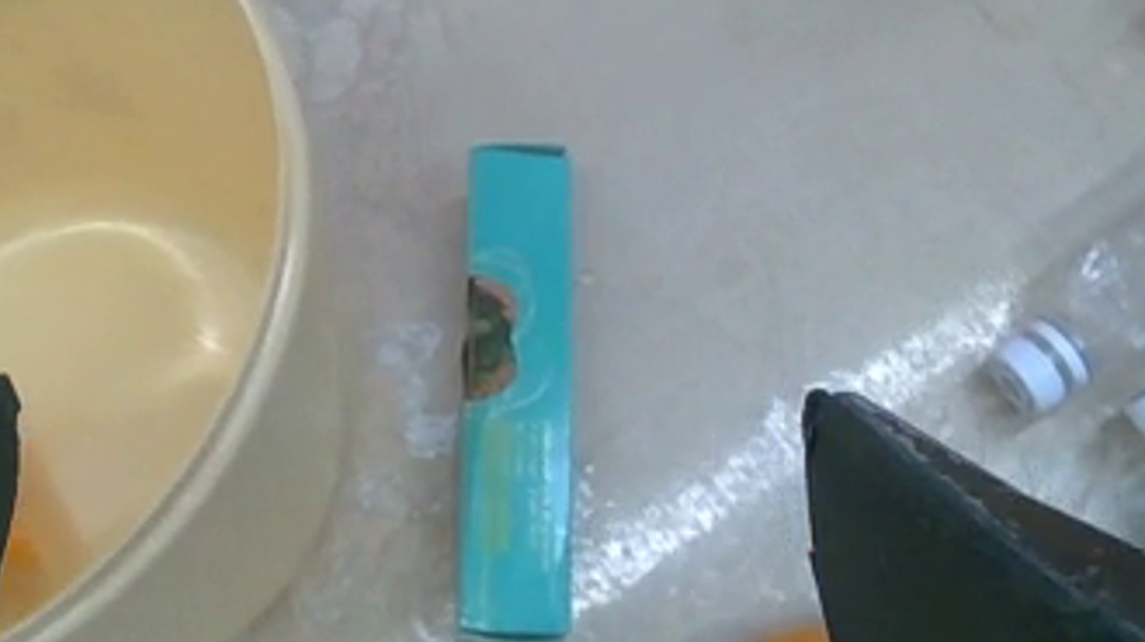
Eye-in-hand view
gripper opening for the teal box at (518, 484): 38 mm
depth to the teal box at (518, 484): 486 mm
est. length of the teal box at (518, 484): 185 mm
